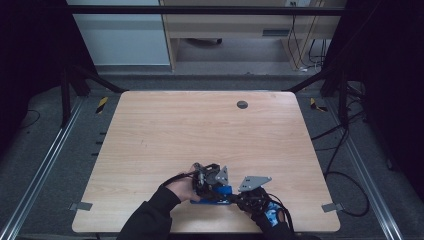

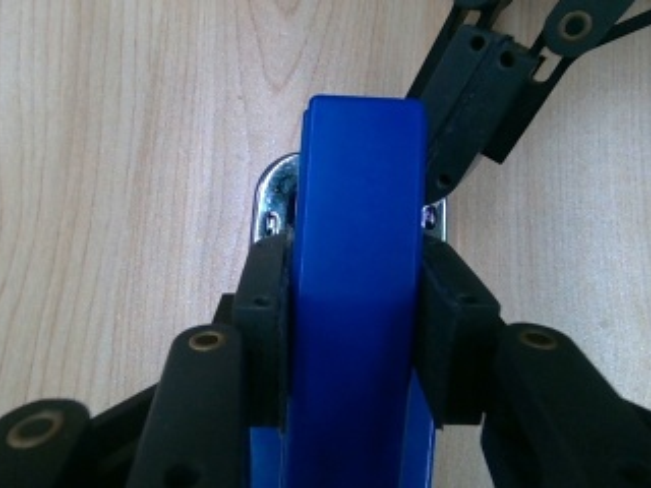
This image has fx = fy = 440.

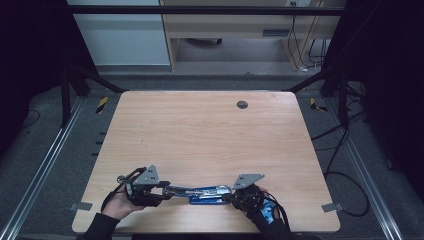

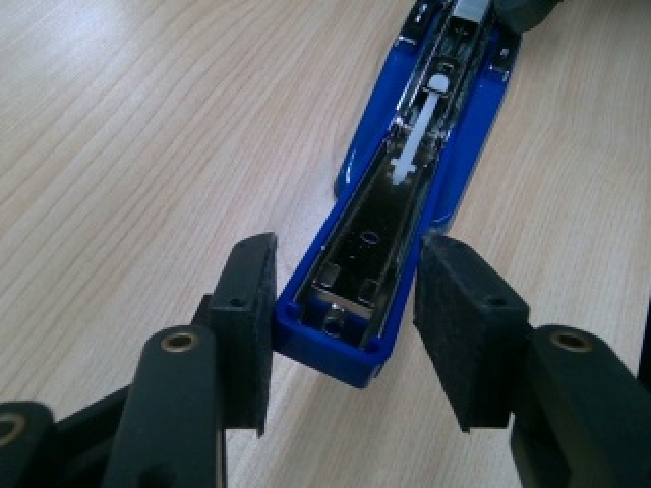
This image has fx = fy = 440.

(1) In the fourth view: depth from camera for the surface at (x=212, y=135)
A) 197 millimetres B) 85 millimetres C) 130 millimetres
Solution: A
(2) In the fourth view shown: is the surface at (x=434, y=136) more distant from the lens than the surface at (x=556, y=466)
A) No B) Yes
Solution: B
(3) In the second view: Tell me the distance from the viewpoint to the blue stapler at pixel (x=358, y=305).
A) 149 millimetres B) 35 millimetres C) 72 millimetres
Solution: C
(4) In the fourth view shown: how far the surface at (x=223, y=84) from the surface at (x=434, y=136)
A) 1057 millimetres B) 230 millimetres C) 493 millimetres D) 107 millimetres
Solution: D
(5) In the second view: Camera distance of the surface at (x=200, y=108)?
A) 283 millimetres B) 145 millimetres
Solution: B
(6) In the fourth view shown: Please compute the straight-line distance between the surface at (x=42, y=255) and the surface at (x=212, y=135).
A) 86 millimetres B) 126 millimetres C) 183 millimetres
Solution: A
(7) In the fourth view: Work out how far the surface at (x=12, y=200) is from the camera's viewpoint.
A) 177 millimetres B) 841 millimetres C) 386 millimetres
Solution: A
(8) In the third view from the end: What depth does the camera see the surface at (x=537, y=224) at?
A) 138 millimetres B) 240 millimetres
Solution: A
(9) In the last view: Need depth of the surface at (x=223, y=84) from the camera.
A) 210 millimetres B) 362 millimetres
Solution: A
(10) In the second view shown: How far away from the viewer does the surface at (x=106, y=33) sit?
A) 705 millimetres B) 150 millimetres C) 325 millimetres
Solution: B
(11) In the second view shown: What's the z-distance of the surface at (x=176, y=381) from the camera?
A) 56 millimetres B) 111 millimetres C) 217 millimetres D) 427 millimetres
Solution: A
